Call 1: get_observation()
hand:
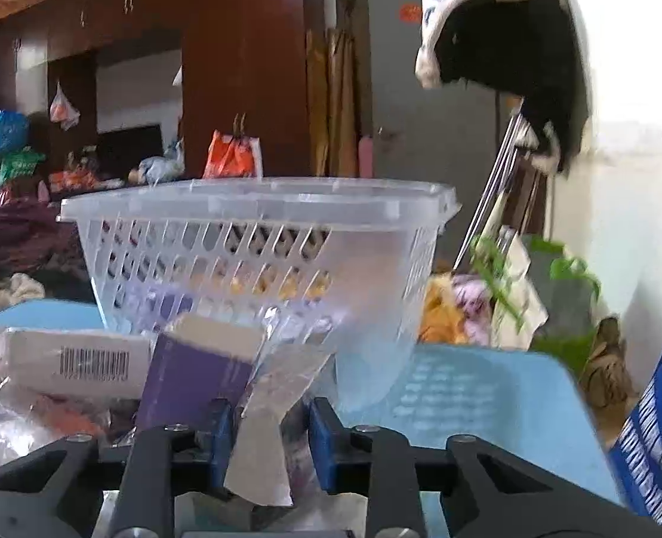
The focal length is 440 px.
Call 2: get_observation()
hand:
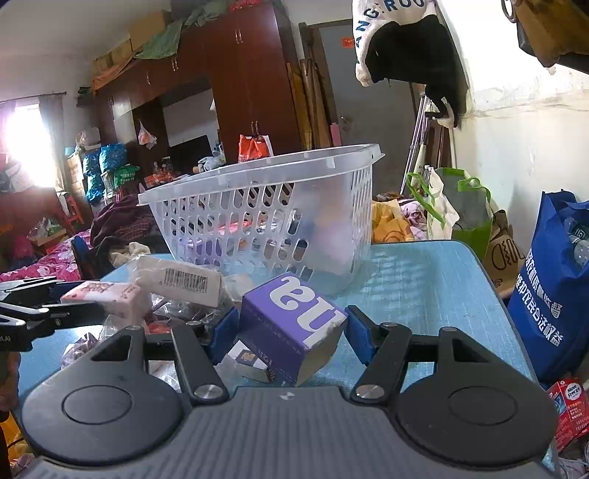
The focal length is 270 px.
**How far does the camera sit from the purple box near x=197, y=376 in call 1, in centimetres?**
The purple box near x=197, y=376 in call 1 is at a depth of 14.1 cm.

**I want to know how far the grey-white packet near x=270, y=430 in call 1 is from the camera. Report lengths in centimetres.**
From the lens, the grey-white packet near x=270, y=430 in call 1 is about 11.3 cm away.

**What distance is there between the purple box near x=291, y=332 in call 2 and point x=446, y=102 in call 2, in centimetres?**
The 3D distance between the purple box near x=291, y=332 in call 2 and point x=446, y=102 in call 2 comes to 130.8 cm.

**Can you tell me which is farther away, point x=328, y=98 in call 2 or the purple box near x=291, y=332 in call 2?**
Measured from the camera, the farther of point x=328, y=98 in call 2 and the purple box near x=291, y=332 in call 2 is point x=328, y=98 in call 2.

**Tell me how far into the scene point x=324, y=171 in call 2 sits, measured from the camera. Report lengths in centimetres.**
Point x=324, y=171 in call 2 sits 19.5 cm from the camera.

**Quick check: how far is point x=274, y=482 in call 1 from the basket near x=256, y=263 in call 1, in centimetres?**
Measured point to point, point x=274, y=482 in call 1 and the basket near x=256, y=263 in call 1 are 15.8 cm apart.

